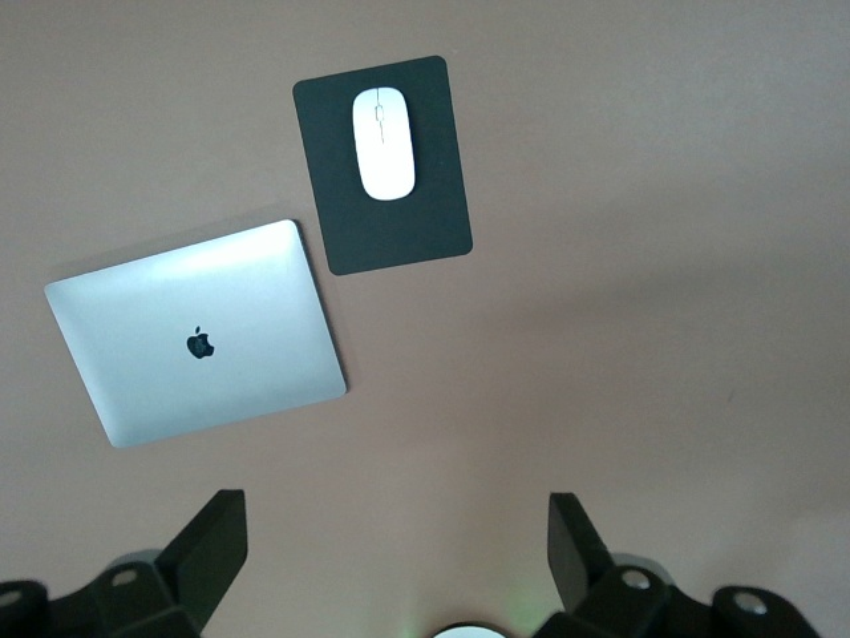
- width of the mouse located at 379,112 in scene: 57 mm
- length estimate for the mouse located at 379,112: 115 mm
